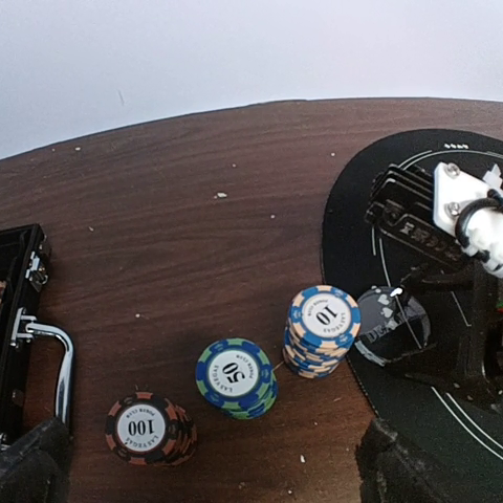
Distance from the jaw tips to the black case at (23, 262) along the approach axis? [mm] 170 mm
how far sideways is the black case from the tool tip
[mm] Left: 153 mm
